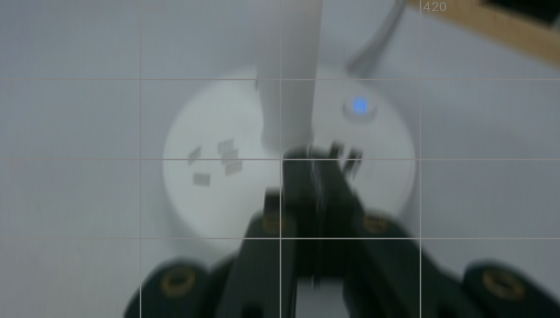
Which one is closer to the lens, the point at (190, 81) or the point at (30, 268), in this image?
point at (30, 268)

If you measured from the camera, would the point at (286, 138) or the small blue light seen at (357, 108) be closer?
point at (286, 138)

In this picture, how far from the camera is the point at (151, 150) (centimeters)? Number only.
17.1

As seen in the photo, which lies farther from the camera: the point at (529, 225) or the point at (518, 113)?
point at (518, 113)

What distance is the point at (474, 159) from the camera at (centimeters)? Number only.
16.5

